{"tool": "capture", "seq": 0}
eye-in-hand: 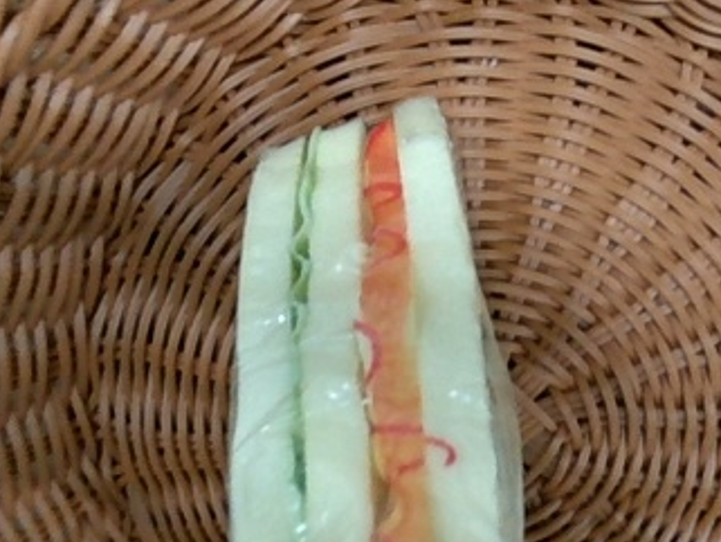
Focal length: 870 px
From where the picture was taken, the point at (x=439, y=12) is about 8.7 inches away.
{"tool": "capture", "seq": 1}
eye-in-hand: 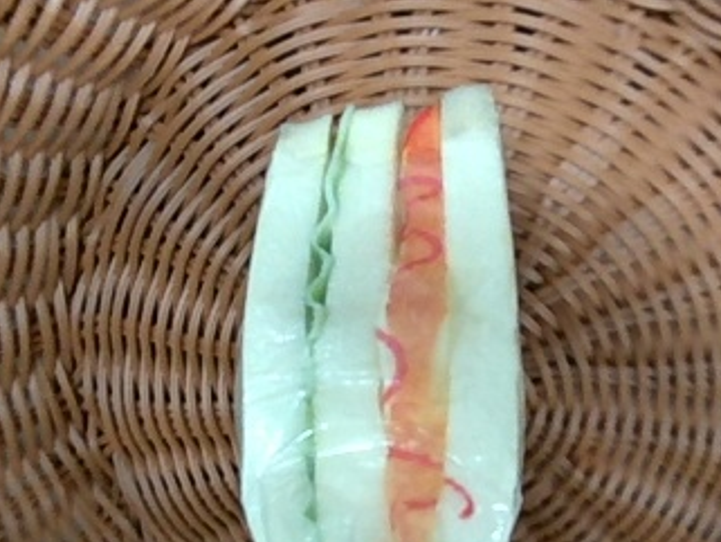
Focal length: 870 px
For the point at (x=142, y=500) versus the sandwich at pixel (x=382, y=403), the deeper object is the point at (x=142, y=500).
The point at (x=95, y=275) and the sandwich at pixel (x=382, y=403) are 5.5 inches apart.
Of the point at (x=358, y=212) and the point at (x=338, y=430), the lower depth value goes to the point at (x=338, y=430).
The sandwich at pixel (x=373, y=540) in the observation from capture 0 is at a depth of 5.8 inches.
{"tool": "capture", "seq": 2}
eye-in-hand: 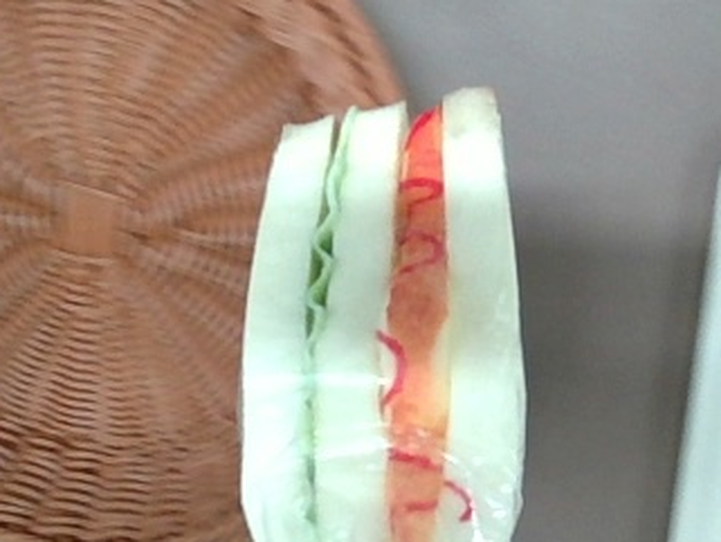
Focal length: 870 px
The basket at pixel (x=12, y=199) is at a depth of 15.7 inches.
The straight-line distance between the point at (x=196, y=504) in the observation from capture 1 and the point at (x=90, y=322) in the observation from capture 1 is 2.5 inches.
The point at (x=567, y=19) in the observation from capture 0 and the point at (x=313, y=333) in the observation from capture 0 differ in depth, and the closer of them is the point at (x=313, y=333) in the observation from capture 0.
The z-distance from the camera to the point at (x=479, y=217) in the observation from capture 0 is 8.9 inches.
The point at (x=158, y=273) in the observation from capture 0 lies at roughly 9.6 inches from the camera.
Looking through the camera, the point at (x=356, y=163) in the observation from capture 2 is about 7.2 inches away.
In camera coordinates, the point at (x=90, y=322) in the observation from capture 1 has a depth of 10.3 inches.
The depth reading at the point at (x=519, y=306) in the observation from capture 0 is 9.0 inches.
